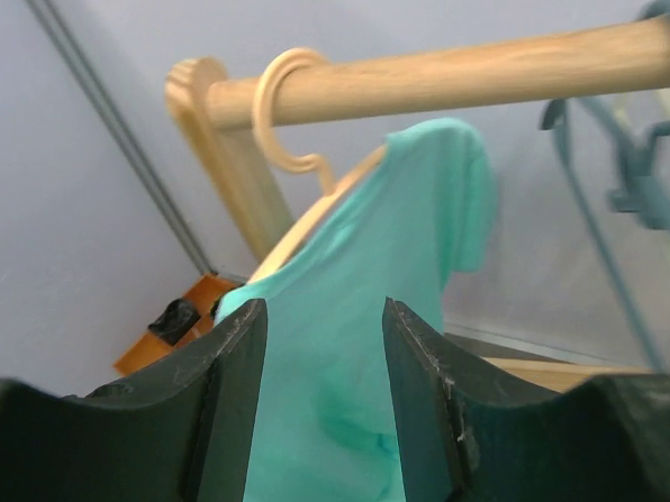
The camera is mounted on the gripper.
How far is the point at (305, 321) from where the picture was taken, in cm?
29.8 centimetres.
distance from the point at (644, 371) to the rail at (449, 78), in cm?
64.3 centimetres.
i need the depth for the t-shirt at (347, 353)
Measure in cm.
35.7 centimetres.
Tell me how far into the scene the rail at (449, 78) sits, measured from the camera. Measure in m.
0.203 metres.
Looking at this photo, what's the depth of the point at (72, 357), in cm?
77.8 centimetres.
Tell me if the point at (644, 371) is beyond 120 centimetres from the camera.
Nope.
